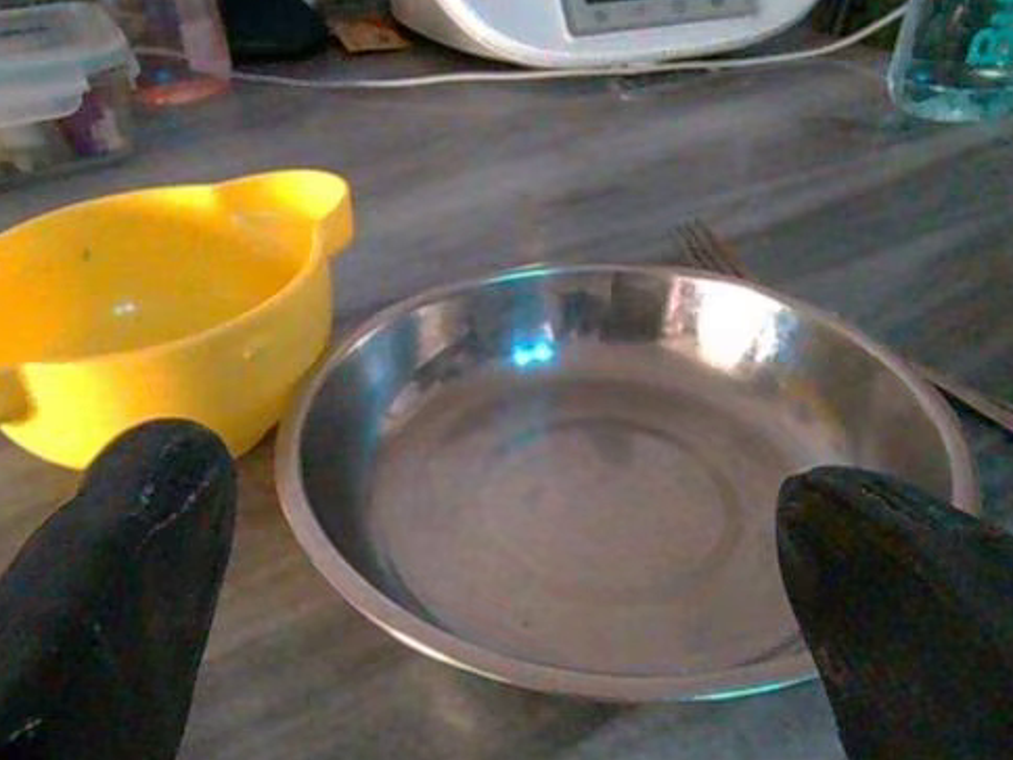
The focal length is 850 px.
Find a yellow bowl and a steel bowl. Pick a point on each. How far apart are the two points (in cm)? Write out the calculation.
Yellow bowl: at (116, 313), depth ≈ 27.1 cm
Steel bowl: at (534, 465), depth ≈ 23.6 cm
Offset across the image ≈ 13.8 cm
Depth offset = 27.1 - 23.6 = 3.5 cm
Total distance = sqrt(offset across the image^2 + depth offset^2) = sqrt(13.8^2 + 3.5^2) = 14.2 cm
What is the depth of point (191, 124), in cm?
49.8
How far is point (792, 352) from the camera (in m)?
0.238
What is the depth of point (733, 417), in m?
0.240
